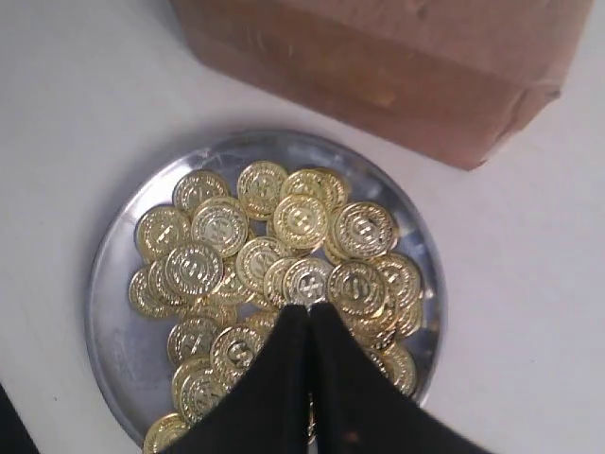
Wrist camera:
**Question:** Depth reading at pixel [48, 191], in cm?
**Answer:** 30 centimeters

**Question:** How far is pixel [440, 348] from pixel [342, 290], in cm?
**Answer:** 6 centimeters

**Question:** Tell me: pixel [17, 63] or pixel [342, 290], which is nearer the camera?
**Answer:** pixel [342, 290]

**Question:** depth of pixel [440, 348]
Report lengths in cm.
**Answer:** 25 centimeters

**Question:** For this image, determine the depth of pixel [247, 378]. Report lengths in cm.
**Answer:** 8 centimeters

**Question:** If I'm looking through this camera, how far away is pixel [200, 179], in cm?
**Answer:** 29 centimeters

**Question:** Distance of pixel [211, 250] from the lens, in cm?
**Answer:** 28 centimeters

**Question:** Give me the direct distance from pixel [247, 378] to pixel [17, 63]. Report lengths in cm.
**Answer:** 34 centimeters

